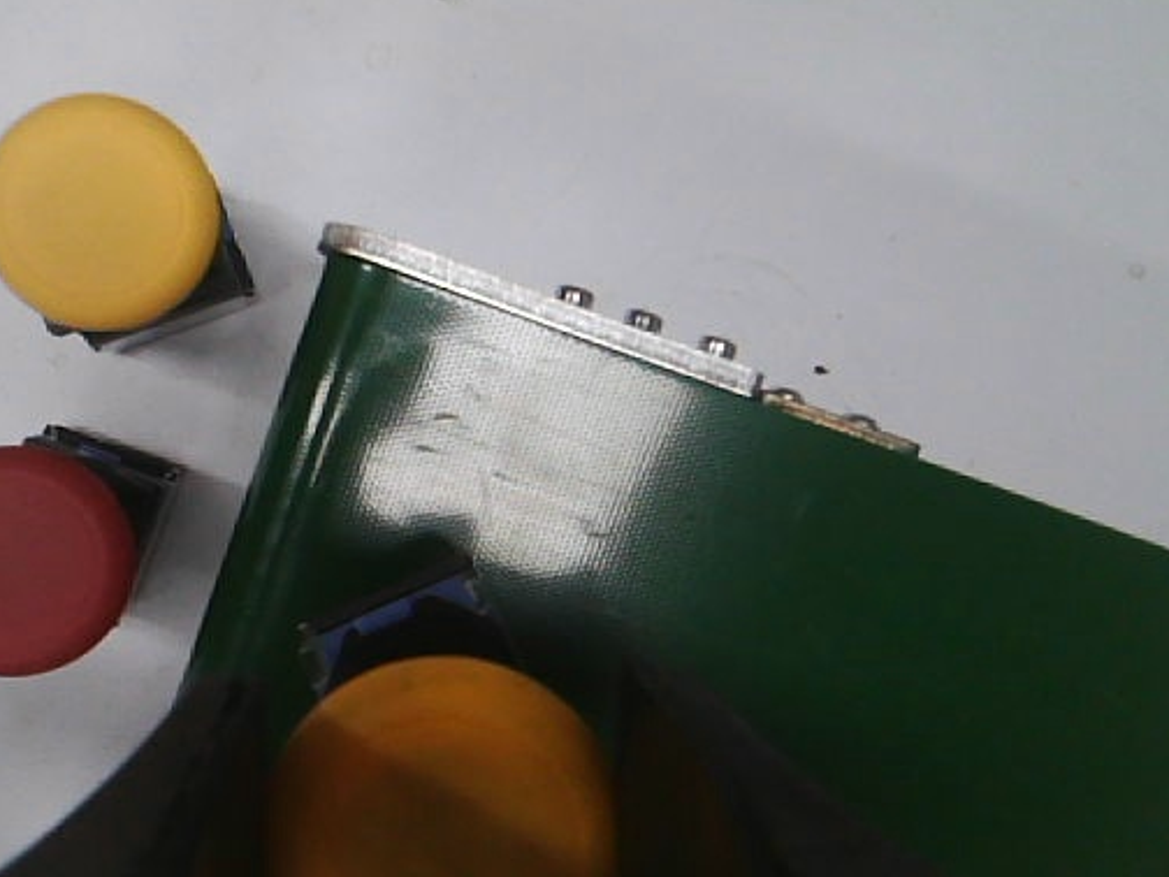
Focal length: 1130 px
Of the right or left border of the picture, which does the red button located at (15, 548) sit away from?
Right
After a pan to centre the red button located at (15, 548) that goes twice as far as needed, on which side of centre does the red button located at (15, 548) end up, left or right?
Right
